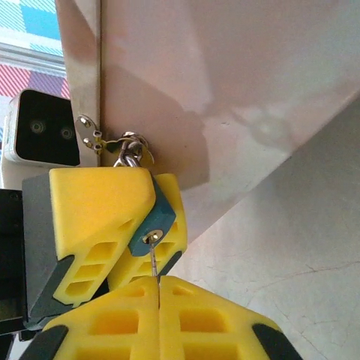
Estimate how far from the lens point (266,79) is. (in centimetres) 8.1 centimetres
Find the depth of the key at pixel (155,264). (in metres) 0.115 metres
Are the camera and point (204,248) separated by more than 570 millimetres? No
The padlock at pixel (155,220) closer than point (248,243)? Yes
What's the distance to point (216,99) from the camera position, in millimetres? 92 millimetres
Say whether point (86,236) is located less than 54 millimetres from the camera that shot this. No
